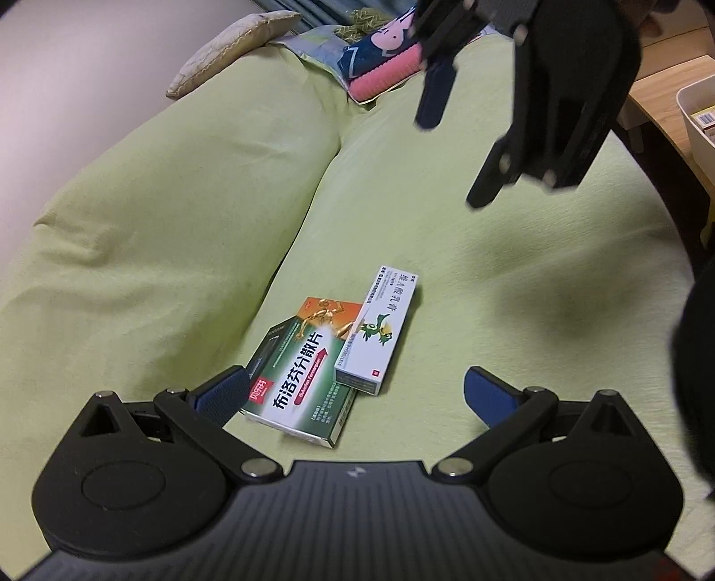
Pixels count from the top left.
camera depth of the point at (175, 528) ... 3.8 cm
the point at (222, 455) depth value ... 6.2 cm
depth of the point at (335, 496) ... 5.1 cm
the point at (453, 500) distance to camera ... 4.8 cm
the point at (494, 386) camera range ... 10.9 cm
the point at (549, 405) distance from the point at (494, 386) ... 3.0 cm
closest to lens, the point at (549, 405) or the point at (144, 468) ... The point at (144, 468)
